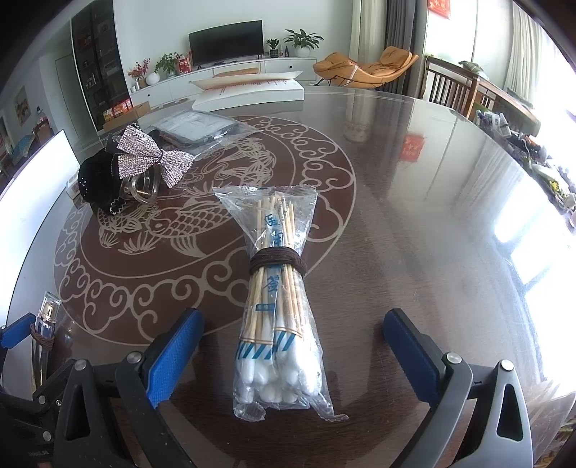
Looking at this photo, is the spot at pixel (x=204, y=390) or the plastic-wrapped dark packet near (x=202, y=130) farther from where the picture was taken? the plastic-wrapped dark packet near (x=202, y=130)
dist the plastic-wrapped dark packet near (x=202, y=130) to the spot at pixel (x=103, y=265)? 20.7 centimetres
Looking at this photo, what's the depth of the spot at pixel (x=282, y=226)? 12.3 centimetres
Measure the straight-line distance from the spot at pixel (x=251, y=333) to the spot at pixel (x=282, y=226). 6.2 centimetres
Need to know how much deeper the spot at pixel (x=458, y=332) is than the spot at pixel (x=251, y=333). 2.3 centimetres
Tell me how far into the scene the spot at pixel (x=103, y=265) sits, measured from the camera. 13.9 centimetres
What's the range from the camera to the spot at pixel (x=280, y=392)? 7.2 centimetres
What's the depth to the spot at pixel (x=359, y=139)? 24.5 centimetres
